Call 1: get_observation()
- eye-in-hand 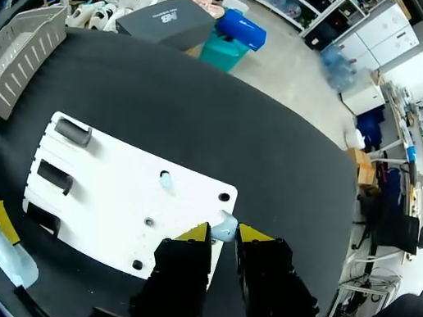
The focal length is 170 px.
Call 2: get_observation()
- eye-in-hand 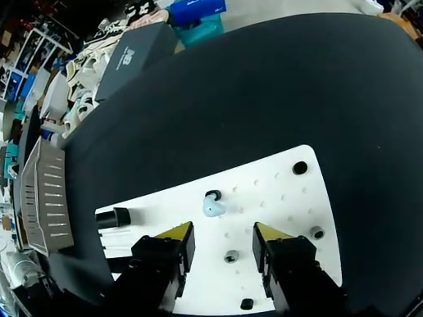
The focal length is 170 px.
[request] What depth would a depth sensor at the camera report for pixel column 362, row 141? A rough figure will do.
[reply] 13 centimeters
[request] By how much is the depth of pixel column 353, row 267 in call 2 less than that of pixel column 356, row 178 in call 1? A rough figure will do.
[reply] 26 centimeters
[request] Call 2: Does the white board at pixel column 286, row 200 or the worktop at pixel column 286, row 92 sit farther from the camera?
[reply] the worktop
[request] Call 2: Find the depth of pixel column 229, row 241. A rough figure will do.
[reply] 15 centimeters
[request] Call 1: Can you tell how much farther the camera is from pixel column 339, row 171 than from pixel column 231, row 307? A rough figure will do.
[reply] 14 centimeters
